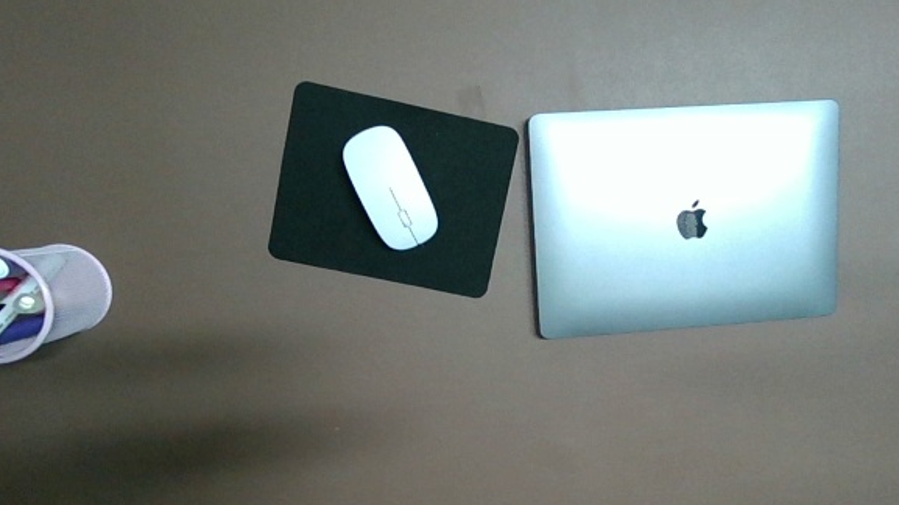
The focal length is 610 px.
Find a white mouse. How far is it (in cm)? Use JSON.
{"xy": [384, 173], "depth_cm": 53.7}
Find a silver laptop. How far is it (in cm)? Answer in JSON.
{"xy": [681, 215], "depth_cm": 57.6}
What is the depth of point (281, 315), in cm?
56.8
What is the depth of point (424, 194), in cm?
54.5
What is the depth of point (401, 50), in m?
0.542
